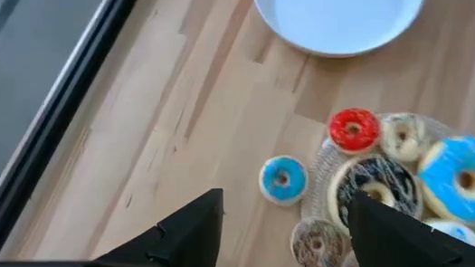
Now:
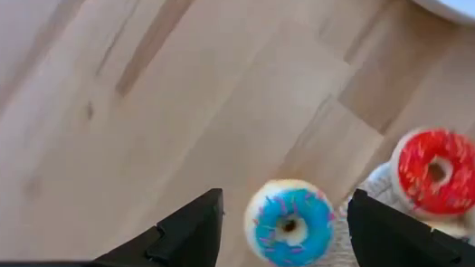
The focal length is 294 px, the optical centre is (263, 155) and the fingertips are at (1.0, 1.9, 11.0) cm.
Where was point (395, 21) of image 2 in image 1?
[314, 67]
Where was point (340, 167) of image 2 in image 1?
[305, 145]
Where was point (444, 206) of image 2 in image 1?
[359, 145]
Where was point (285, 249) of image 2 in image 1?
[282, 189]
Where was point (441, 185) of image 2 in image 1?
[355, 135]
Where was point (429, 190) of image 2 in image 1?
[348, 139]
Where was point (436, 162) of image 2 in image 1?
[352, 125]
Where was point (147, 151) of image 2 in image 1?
[204, 161]
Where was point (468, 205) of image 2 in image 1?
[372, 140]
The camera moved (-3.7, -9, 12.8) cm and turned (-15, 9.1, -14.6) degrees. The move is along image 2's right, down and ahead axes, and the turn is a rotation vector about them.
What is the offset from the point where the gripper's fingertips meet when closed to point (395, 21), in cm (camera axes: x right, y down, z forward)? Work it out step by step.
Same point in image 1: (314, 67)
Lens distortion: small
Corrected for the turn = (314, 67) rotated by (15, -9.1, 14.6) degrees = (303, -10)
Disparity in x = 303 − 395 = -92 px
Pixels from centre = 303 − 263 = 40 px
Depth = (focal length × move right − pixels from centre × move ahead) / disparity = (294 × (-3.7) − 40 × 12.8) / (-92) = (-1087.8 − 512) / (-92) = -1599.8 / (-92) = 17.4 cm
Right of the camera = (x − centre x) × depth / focal length = (395 − 263) × 17.4 / 294 = 7.8 cm
Down from the camera = (y − centre y) × depth / focal length = (21 − 155) × 17.4 / 294 = -7.9 cm
From the fingertips = (right, down, depth) − fingertips = (7.8, -7.9, 17.4) − (1.0, 1.9, 11.0) = (6.8, -9.8, 6.4) cm
Between the fingers? no
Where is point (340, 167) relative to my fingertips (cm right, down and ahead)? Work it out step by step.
Same point in image 1: (305, 145)
Lens distortion: small
Corrected for the turn = (305, 145) rotated by (15, -9.1, 14.6) degrees = (270, 72)
Disparity in y = 72 − 167 = -95 px
Pixels from centre = 72 − 155 = -83 px
Depth = (focal length × move down − pixels from centre × move ahead) / disparity = (294 × (-9) − (-83) × 12.8) / (-95) = (-2646 − (-1062.4)) / (-95) = -1583.6 / (-95) = 16.7 cm
Right of the camera = (x − centre x) × depth / focal length = (340 − 263) × 16.7 / 294 = 4.4 cm
Down from the camera = (y − centre y) × depth / focal length = (167 − 155) × 16.7 / 294 = 0.7 cm
From the fingertips = (right, down, depth) − fingertips = (4.4, 0.7, 16.7) − (1.0, 1.9, 11.0) = (3.4, -1.2, 5.7) cm
Between the fingers? no
